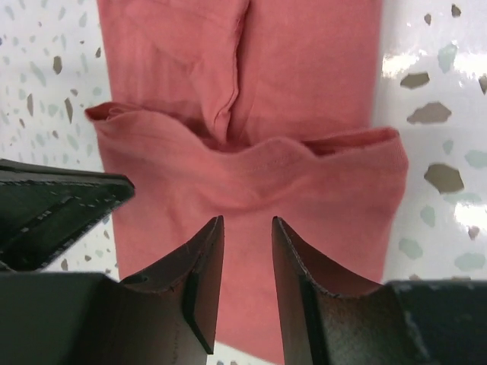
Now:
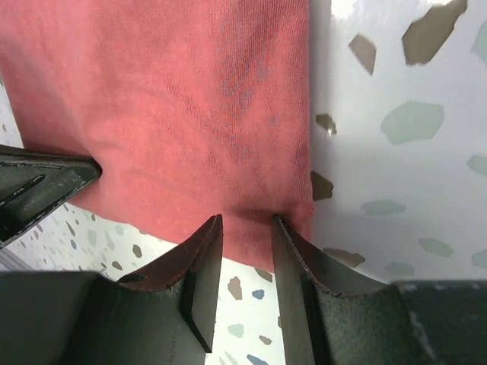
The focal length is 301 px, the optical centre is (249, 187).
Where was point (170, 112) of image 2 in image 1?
hidden
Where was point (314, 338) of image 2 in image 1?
on the gripper
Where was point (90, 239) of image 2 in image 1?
hidden
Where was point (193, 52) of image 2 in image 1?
hidden
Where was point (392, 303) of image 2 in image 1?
on the gripper
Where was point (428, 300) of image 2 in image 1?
on the gripper
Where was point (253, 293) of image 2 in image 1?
out of view
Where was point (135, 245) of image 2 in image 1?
hidden
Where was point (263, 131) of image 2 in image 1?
hidden
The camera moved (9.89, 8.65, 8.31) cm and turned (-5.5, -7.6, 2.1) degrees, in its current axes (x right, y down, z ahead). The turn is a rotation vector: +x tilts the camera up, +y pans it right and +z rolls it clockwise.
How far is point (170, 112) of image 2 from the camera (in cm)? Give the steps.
In image 1: hidden, so can't triangulate
Depth by eye ≈ 15.4 cm
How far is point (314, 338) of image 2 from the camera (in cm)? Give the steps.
In image 1: it moves with the camera, so can't triangulate
Depth by eye ≈ 6.1 cm
